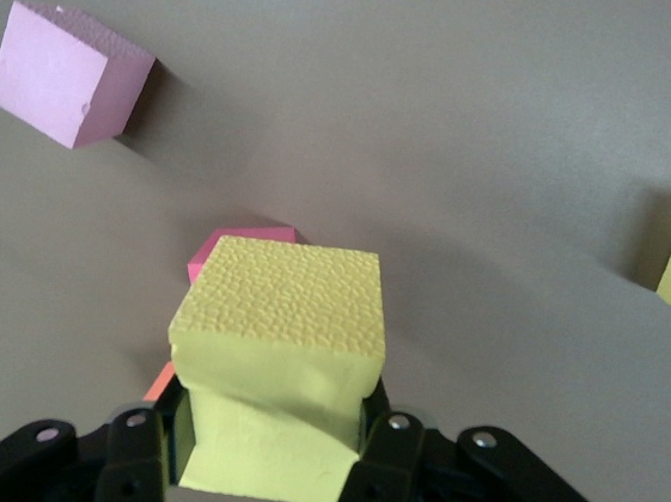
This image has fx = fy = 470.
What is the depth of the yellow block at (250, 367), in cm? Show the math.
Physical span: about 5.5 cm
Edge pixels: (172, 359), (375, 382)
Span in pixels = sqrt((375 - 172)^2 + (382 - 359)^2) = 204 px
Depth = focal length * physical span / span in pixels = 470 * 5.5 / 204 = 12.7 cm
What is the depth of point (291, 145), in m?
0.317
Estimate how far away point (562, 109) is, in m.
0.283
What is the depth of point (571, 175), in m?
0.296
